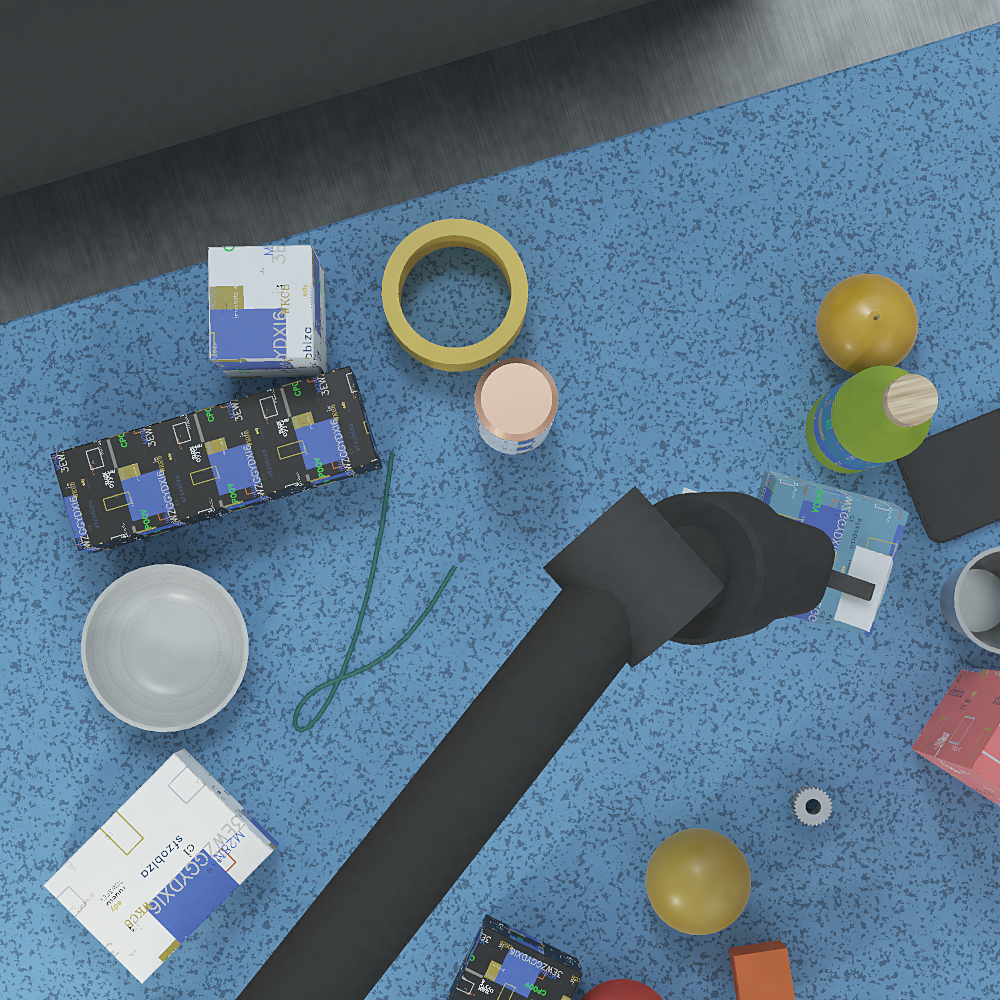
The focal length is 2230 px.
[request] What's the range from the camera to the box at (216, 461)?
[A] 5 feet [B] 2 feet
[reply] [A]
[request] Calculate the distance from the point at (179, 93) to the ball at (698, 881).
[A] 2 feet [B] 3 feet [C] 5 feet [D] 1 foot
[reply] [B]
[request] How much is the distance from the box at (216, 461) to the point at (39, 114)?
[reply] 2 feet.
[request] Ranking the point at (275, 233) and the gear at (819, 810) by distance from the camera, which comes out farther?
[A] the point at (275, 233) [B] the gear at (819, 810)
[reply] [A]
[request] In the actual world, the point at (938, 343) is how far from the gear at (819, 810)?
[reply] 1 foot.
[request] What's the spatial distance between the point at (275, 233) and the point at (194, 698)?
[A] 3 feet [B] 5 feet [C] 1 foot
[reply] [A]
